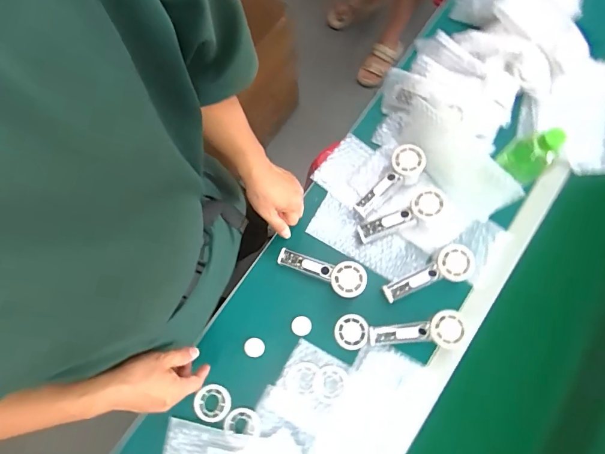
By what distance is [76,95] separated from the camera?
0.740ft

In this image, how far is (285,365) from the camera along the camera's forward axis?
643 mm

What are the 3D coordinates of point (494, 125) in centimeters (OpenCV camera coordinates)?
(35.3, -18.6, 70.0)

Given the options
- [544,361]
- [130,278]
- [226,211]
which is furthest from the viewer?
[544,361]

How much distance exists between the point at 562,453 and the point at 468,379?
0.203 metres

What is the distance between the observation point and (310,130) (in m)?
1.698

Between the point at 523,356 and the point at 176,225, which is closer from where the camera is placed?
the point at 176,225

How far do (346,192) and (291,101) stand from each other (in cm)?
74.0

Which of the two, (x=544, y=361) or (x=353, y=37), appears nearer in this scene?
(x=544, y=361)

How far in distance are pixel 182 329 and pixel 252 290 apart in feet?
0.468

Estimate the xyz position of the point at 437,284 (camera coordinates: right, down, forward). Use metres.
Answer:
(0.237, 0.102, 0.671)

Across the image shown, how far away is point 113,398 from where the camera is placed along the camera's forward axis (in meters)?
0.469

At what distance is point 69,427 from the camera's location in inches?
81.21

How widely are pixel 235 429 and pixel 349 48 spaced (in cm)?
148.2

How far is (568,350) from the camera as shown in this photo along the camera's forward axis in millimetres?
789

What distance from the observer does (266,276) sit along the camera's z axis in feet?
2.238

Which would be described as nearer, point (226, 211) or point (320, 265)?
point (226, 211)

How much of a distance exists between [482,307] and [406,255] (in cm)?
15.6

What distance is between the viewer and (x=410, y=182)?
2.298ft

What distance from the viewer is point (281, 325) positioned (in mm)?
664

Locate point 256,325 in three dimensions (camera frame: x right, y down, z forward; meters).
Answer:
(-0.080, 0.171, 0.665)

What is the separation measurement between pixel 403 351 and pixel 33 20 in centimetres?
63.4

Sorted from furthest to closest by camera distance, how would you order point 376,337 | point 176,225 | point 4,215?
point 376,337 > point 176,225 > point 4,215
